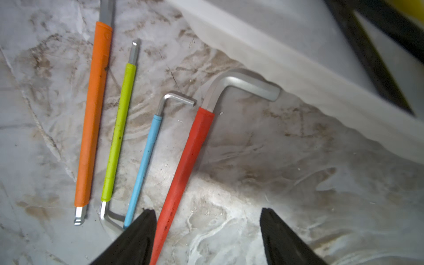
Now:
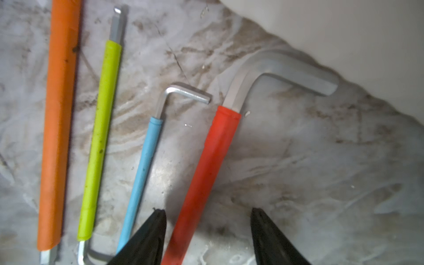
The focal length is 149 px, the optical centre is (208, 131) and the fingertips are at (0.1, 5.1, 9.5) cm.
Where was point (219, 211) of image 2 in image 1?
[201, 185]
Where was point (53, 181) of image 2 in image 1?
[87, 158]
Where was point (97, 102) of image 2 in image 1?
[118, 104]
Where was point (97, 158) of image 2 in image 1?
[117, 143]
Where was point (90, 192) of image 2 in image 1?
[111, 166]
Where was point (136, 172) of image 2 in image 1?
[143, 154]
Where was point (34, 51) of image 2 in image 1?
[79, 69]
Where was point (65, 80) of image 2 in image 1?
[99, 89]
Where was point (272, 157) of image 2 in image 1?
[239, 145]
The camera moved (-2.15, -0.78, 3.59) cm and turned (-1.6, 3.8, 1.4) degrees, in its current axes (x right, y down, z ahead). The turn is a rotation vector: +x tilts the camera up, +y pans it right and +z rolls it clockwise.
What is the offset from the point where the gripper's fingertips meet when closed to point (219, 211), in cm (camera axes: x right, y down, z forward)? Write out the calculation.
Match in image 1: (201, 185)
Lens distortion: small
Corrected for the turn = (201, 185) rotated by (1.6, -3.8, -1.4) degrees = (192, 181)
Disparity in y = 181 - 211 = -30 px
Pixels from centre = 181 - 131 = 50 px
Depth = (focal length × move down - pixels from centre × move ahead) / disparity = (149 × (-0.78) - 50 × 3.59) / (-30) = (-116.22 - 179.5) / (-30) = -295.72 / (-30) = 9.9 cm
Right of the camera ≈ 0.7 cm
Down from the camera ≈ 5.0 cm
Offset = (right, down, depth) - fingertips = (0.7, 5.0, 9.9) - (0.1, 5.1, 9.5) = (0.6, -0.1, 0.4) cm
Between the fingers? yes
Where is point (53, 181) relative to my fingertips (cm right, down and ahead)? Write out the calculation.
Match in image 1: (87, 158)
Lens distortion: small, but non-square pixels can throw off triangulation
Depth ≈ 9.6 cm
Right of the camera ≈ -10.1 cm
Down from the camera ≈ 3.0 cm
Offset = (right, down, depth) - fingertips = (-10.1, 3.0, 9.6) - (0.1, 5.1, 9.5) = (-10.2, -2.1, 0.1) cm
Between the fingers? no
